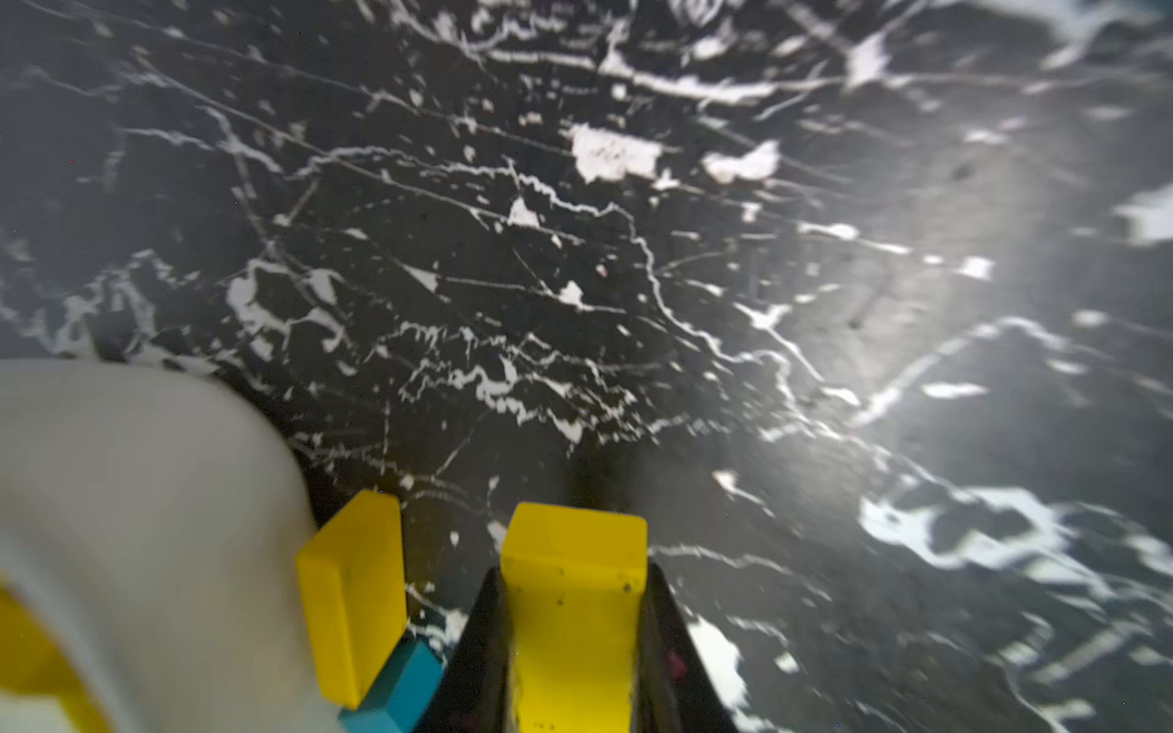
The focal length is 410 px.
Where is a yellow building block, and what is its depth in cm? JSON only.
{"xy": [352, 561], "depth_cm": 11.6}
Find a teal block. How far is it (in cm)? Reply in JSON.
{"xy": [405, 685], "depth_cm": 14.4}
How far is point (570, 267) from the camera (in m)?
0.099
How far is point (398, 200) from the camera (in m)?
0.102
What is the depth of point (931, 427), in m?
0.095
